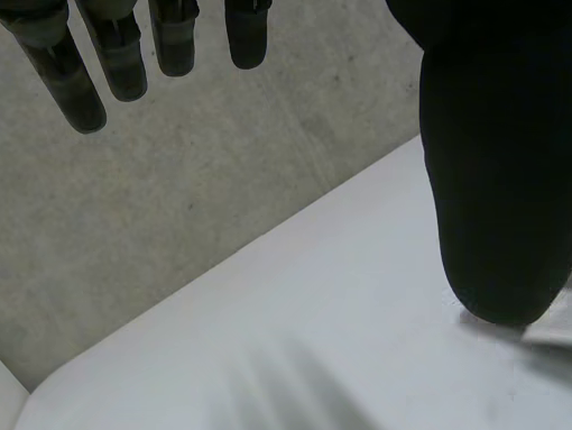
### Which one is less deep in the scene, the point at (469, 373) or the point at (367, 165)? Answer in a sentence.
Checking the point at (469, 373) against the point at (367, 165), the one with less depth is the point at (469, 373).

### how far away is the point at (243, 373) from the camera in this shot
I need it in cm. Answer in a sentence.
As far as I can tell, the point at (243, 373) is 38.8 centimeters from the camera.

### Q: distance between the point at (469, 373) and the point at (92, 349)? I need it in cm. Answer in a sentence.
The point at (92, 349) lies at a distance from the point at (469, 373) of about 56.4 centimeters.

### What distance is the point at (92, 349) from the camera at? I need it in cm. Answer in a sentence.
The depth of the point at (92, 349) is 64.4 centimeters.

### How far would I have to move to get from the point at (38, 248) to the point at (367, 165) in a straight line? I need it in cm. Answer in a sentence.
In the real scene, the point at (38, 248) and the point at (367, 165) are separated by 53.4 centimeters, point to point.

